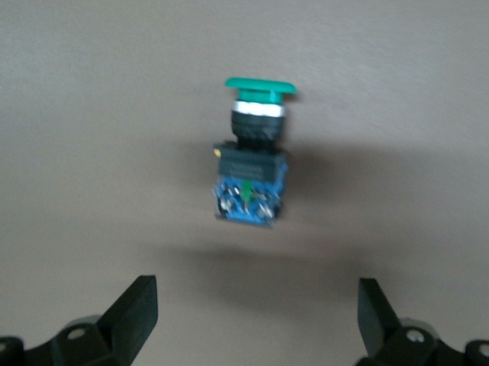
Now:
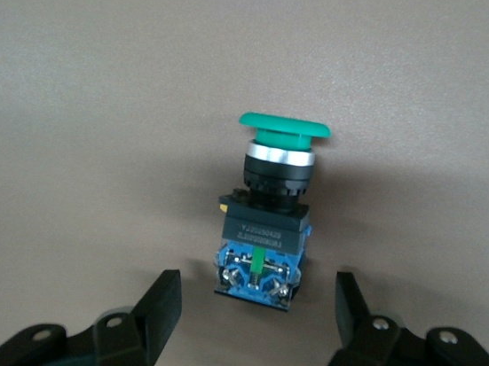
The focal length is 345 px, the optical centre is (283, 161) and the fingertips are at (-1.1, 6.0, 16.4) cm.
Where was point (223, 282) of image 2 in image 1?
[221, 209]
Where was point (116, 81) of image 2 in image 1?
[121, 60]
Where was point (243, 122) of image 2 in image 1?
[228, 85]
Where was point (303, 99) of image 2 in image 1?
[276, 65]
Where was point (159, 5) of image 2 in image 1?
out of view
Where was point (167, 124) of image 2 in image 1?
[166, 93]
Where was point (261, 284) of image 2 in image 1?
[250, 208]
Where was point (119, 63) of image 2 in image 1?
[122, 44]
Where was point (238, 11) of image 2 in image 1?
out of view
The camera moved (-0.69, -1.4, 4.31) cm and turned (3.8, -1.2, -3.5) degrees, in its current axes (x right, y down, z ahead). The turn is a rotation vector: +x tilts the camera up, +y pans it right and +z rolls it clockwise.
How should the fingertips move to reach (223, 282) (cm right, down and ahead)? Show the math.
Same point in image 1: (221, 209)
Lens distortion: small
With the camera's turn undone = (221, 209) rotated by (-3.8, 1.2, 3.5) degrees = (224, 229)
Parallax in y = 229 - 282 = -53 px
Pixels from centre = 229 - 161 = 68 px
Depth = (focal length * move down - pixels from centre * move ahead) / parallax = (345 * (-1.4) - 68 * 4.31) / (-53) = (-483 - 293.08) / (-53) = -776.08 / (-53) = 14.6 cm
Right of the camera = (x - centre x) * depth / focal length = (223 - 283) * 14.6 / 345 = -2.5 cm
Down from the camera = (y - centre y) * depth / focal length = (282 - 161) * 14.6 / 345 = 5.1 cm
From the fingertips = (right, down, depth) - fingertips = (-2.5, 5.1, 14.6) - (-1.1, 6.0, 16.4) = (-1.4, -0.9, -1.8) cm
Would closing now pinch that exact spot? maybe
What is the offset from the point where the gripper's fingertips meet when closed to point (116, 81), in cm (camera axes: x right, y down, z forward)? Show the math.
Same point in image 1: (121, 60)
Lens distortion: small
With the camera's turn undone = (121, 60) rotated by (-3.8, 1.2, 3.5) degrees = (138, 76)
Parallax in x = 138 - 116 = 22 px
Pixels from centre = 138 - 283 = -145 px
Depth = (focal length * move right - pixels from centre * move ahead) / parallax = (345 * (-0.69) - (-145) * 4.31) / 22 = (-238.05 - (-624.95)) / 22 = 386.9 / 22 = 17.6 cm
Right of the camera = (x - centre x) * depth / focal length = (116 - 283) * 17.6 / 345 = -8.5 cm
Down from the camera = (y - centre y) * depth / focal length = (81 - 161) * 17.6 / 345 = -4.1 cm
From the fingertips = (right, down, depth) - fingertips = (-8.5, -4.1, 17.6) - (-1.1, 6.0, 16.4) = (-7.4, -10.1, 1.2) cm
Would closing now pinch that exact spot? no
